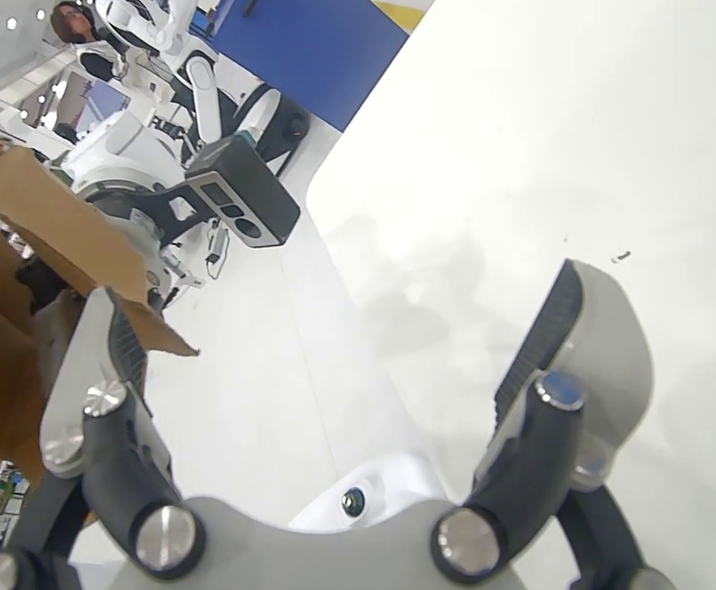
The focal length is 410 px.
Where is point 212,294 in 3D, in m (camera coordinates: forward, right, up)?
(2.875, -1.001, 0.007)

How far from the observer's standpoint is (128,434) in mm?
76

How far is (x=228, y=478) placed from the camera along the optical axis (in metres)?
1.916

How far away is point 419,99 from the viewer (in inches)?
20.53

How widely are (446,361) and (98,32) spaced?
266.3cm

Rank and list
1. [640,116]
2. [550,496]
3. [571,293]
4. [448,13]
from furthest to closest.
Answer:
[448,13]
[640,116]
[571,293]
[550,496]

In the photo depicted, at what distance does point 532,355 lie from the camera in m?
0.091

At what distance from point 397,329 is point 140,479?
0.360m

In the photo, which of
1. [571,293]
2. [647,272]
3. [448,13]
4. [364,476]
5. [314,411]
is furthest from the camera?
[314,411]

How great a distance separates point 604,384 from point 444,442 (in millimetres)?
282

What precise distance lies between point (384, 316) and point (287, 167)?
9.656 feet

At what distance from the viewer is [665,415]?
0.247 meters

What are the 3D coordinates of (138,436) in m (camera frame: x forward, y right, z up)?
(0.079, -0.043, -0.028)

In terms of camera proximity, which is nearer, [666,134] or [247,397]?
[666,134]

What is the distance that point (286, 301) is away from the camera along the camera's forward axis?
2107mm

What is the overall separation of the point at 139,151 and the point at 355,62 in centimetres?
133.3

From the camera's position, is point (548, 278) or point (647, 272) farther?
point (548, 278)

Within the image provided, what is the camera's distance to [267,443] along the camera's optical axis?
1798mm

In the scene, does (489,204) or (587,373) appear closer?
(587,373)

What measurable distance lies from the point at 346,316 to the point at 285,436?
1.836ft

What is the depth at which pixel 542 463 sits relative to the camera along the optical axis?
2.65 inches

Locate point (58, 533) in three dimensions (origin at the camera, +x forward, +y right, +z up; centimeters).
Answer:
(7.1, -5.5, -4.5)

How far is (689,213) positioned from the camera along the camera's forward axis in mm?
268
